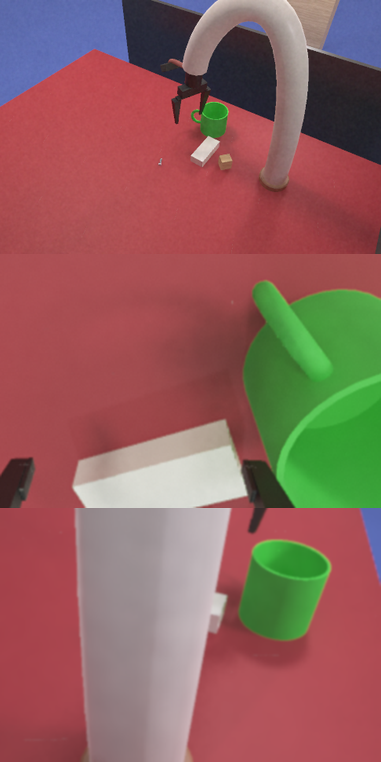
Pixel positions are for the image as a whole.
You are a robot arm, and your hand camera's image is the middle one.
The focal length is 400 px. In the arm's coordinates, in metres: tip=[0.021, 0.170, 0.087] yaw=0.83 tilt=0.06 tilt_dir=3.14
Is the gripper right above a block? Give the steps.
Block: pixel (160, 475)
Going straight down, the gripper lands at: (145, 355)
Offset right in the picture ≈ 0.012 m
Offset up in the picture ≈ -0.071 m
Picture right, in the arm's axes = (cos(yaw), sin(yaw)) = (cos(0.83), sin(0.83)) = (0.675, 0.738)
Picture up, in the arm's axes = (-sin(yaw), cos(yaw)) = (-0.738, 0.675)
Move = offset right × picture right + offset up × picture up = 0.012 × (0.675, 0.738) + (-0.071) × (-0.738, 0.675) = (0.060, -0.039) m
Goal = tip + move = (0.021, 0.170) + (0.060, -0.039) = (0.081, 0.131) m
Distance to move = √(0.060² + (-0.039)²) = 0.072 m
Lined up (within 0.02 m)? 0.072 ≥ 0.02, so no
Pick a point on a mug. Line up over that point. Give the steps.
Mug: pixel (373, 432)
Going straight down, the gripper lands at: (145, 355)
Offset right in the picture ≈ 0.136 m
Offset up in the picture ≈ -0.033 m
Picture right, in the arm's axes = (cos(yaw), sin(yaw)) = (cos(0.83), sin(0.83)) = (0.675, 0.738)
Picture up, in the arm's axes = (-sin(yaw), cos(yaw)) = (-0.738, 0.675)
Move = offset right × picture right + offset up × picture up = 0.136 × (0.675, 0.738) + (-0.033) × (-0.738, 0.675) = (0.116, 0.078) m
Goal = tip + move = (0.021, 0.170) + (0.116, 0.078) = (0.137, 0.248) m
Distance to move = √(0.116² + 0.078²) = 0.140 m
Already lined up (within 0.02 m)? 0.140 ≥ 0.02, so no
